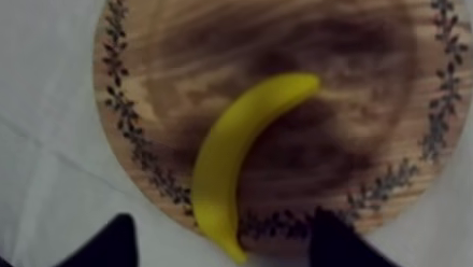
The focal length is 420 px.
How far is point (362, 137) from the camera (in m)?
0.299
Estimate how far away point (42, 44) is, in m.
0.356
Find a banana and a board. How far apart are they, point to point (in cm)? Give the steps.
Banana: pixel (243, 151), depth ≈ 29.1 cm
Board: pixel (298, 38), depth ≈ 30.9 cm
Gap in the image plane ≈ 9.4 cm
Depth gap = 30.9 − 29.1 = 1.8 cm
Distance = √(gap in the image plane² + depth gap²) = √(9.4² + 1.8²) = 9.6 cm
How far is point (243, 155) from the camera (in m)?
0.293
